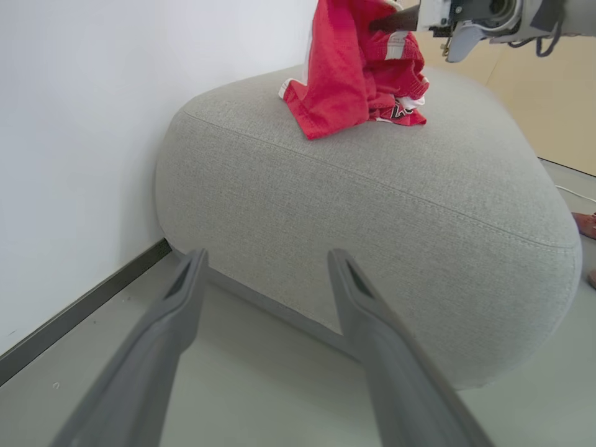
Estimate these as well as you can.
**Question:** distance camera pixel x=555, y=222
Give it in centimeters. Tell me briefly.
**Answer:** Approximately 31.9 cm.

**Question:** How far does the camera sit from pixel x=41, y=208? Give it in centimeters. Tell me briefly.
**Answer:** 34.2 cm, roughly.

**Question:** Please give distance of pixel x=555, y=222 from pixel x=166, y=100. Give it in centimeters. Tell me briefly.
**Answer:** About 51.5 cm.

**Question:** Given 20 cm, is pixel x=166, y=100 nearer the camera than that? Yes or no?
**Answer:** no

